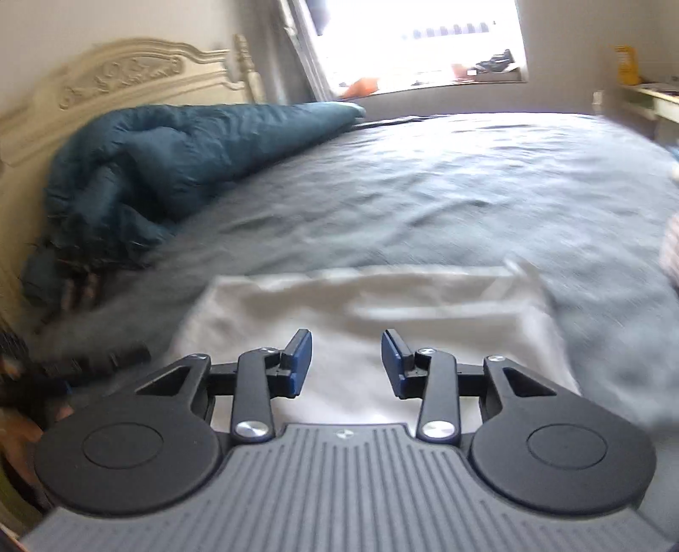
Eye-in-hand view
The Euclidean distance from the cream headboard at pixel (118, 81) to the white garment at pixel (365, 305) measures 1478 mm.
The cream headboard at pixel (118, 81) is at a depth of 968 mm.
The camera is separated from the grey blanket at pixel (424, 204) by 556 mm.
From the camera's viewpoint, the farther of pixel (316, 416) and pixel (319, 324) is pixel (319, 324).
